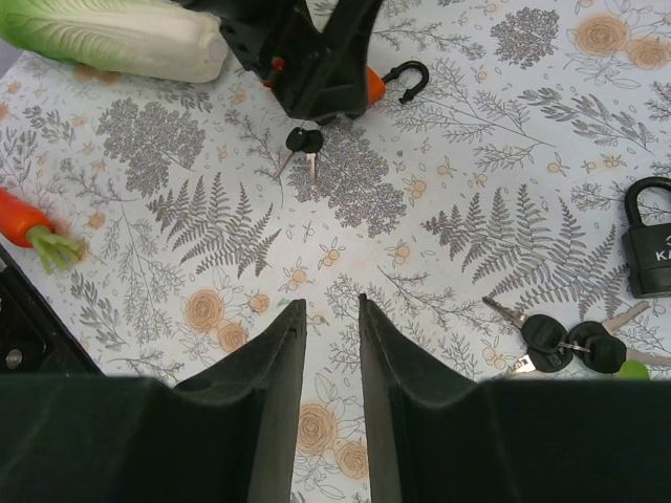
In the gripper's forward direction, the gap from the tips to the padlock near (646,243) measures 11 cm.
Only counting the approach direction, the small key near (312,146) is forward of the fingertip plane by 25 cm.
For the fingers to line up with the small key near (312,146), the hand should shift 2 cm to the left.
